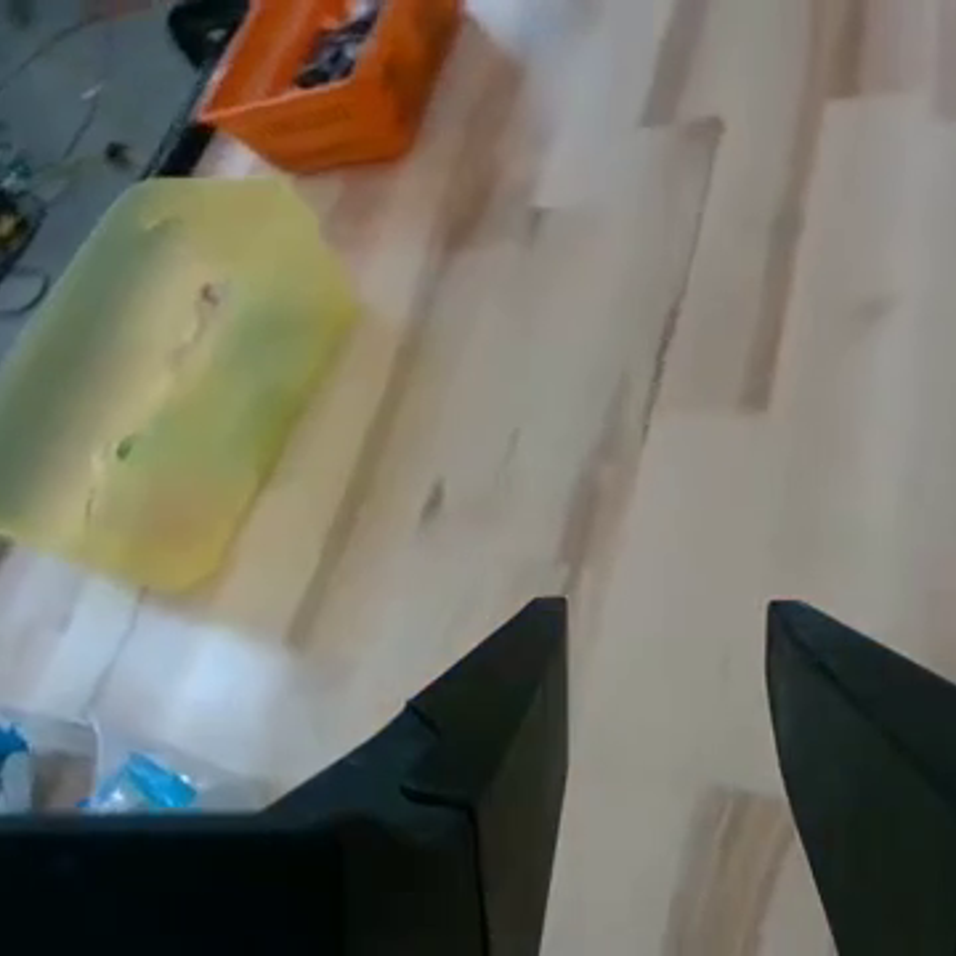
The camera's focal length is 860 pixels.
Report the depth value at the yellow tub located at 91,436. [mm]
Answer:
Somewhere near 427 millimetres.
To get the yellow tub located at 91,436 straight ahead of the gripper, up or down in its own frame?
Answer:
Shift down.
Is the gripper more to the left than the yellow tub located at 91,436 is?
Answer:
no
